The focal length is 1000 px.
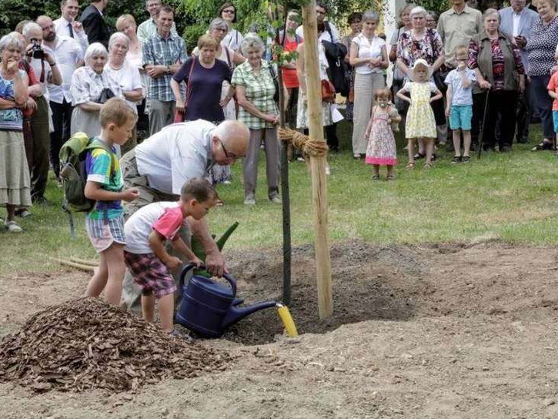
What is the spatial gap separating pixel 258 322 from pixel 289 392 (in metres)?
2.48

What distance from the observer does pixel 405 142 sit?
1677 cm

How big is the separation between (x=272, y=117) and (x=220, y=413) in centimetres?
754

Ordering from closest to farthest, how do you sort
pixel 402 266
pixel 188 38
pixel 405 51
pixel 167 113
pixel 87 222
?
pixel 87 222 → pixel 402 266 → pixel 167 113 → pixel 405 51 → pixel 188 38

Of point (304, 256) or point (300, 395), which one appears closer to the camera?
point (300, 395)

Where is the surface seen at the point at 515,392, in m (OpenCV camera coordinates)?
(1.25, 0.97, 5.33)

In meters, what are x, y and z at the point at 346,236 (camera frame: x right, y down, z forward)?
(0.67, 0.27, 9.82)

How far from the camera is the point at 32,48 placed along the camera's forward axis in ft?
37.0

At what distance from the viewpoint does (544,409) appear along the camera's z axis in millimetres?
5068

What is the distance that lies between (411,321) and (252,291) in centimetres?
176

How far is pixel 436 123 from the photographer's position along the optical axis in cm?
1549

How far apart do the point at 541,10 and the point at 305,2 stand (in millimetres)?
8263

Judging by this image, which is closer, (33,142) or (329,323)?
(329,323)

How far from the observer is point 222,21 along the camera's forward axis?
12387mm

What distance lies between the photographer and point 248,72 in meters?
11.9

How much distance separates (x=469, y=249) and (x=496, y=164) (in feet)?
16.5

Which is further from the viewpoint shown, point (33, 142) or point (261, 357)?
point (33, 142)

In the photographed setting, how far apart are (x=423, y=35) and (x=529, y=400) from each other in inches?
394

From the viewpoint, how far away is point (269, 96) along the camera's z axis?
11925 mm

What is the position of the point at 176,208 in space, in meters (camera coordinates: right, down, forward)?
(-0.65, -0.01, 6.34)

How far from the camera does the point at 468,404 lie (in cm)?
508

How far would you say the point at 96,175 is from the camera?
6314 mm

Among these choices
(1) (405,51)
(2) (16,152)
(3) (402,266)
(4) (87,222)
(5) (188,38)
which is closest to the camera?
(4) (87,222)
